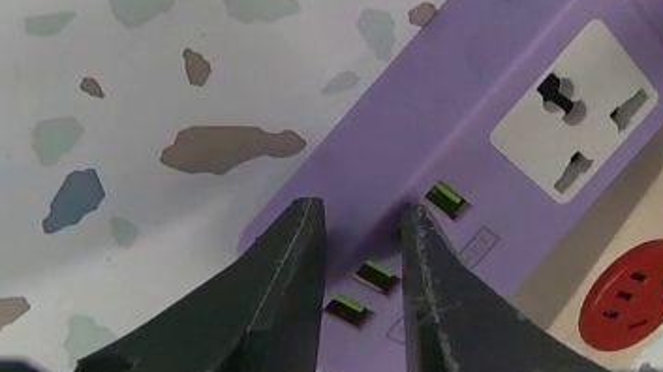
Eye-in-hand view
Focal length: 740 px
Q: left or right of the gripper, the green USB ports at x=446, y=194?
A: Right
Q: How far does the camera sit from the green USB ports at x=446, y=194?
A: 0.150 metres
